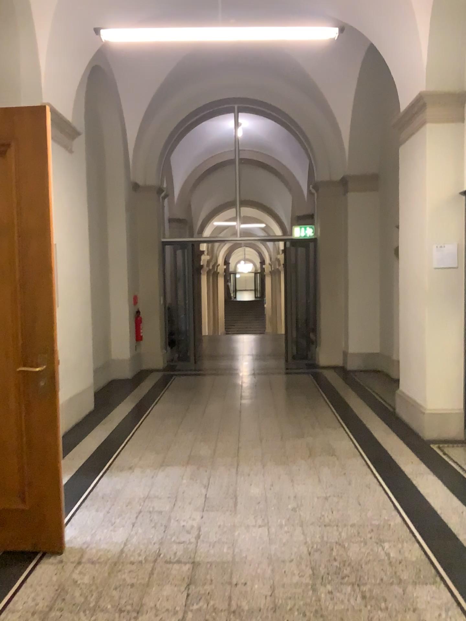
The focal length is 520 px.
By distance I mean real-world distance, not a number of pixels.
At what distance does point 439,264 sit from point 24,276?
11.5 ft

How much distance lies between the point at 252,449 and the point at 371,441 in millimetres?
1043

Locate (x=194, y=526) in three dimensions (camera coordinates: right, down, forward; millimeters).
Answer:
(-235, 1284, 3061)

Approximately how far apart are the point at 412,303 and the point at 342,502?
2.13m

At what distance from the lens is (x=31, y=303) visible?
271 centimetres

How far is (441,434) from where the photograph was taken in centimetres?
463

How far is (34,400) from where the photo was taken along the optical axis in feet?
9.01

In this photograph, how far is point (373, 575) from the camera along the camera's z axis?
2.54m

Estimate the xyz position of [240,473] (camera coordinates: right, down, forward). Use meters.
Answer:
(0.05, 1.24, 3.91)

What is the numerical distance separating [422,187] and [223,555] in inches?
138

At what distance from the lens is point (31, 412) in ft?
9.06

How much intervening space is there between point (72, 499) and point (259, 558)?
4.64ft

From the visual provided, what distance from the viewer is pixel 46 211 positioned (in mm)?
2672

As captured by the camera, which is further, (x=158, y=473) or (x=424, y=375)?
(x=424, y=375)

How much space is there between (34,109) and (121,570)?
2.40 m

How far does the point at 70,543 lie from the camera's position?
2889 millimetres

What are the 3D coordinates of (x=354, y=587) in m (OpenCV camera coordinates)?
(0.57, 1.31, 2.44)

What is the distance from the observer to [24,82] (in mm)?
4461

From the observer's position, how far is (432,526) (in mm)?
3012
